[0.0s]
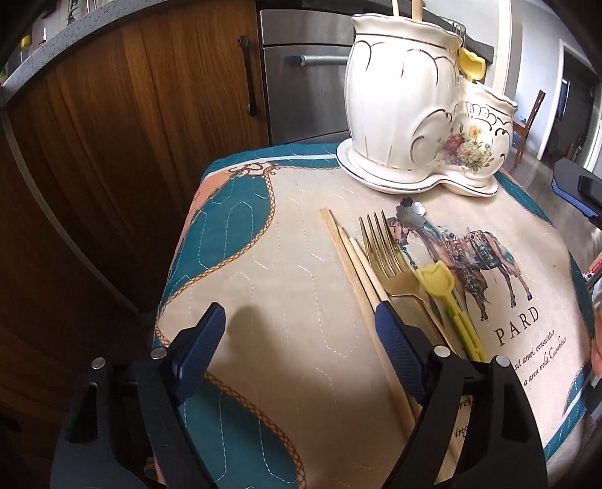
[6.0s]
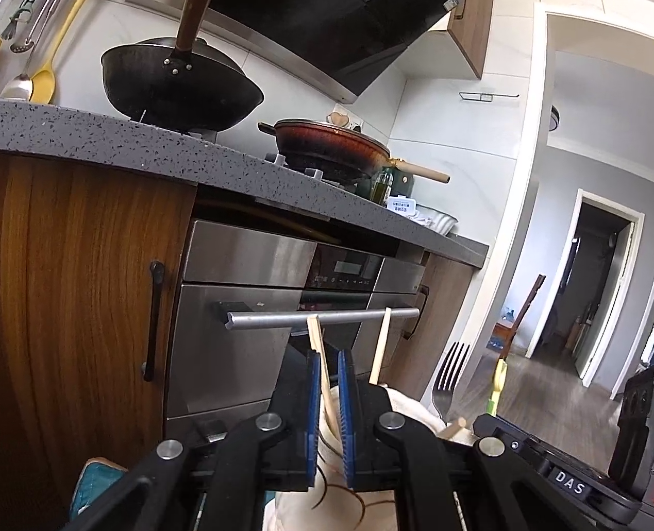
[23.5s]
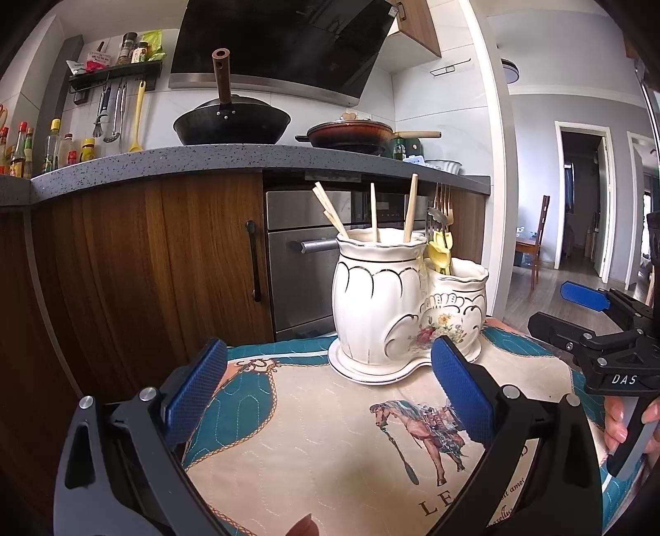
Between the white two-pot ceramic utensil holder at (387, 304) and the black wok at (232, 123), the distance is fifty-eight centimetres.
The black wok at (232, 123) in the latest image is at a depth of fifty-two centimetres.
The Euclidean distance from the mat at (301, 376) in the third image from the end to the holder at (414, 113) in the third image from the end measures seventeen centimetres.
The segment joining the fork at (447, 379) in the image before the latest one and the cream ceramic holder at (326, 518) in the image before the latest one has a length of sixteen centimetres.
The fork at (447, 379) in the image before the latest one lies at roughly twenty-four centimetres from the camera.
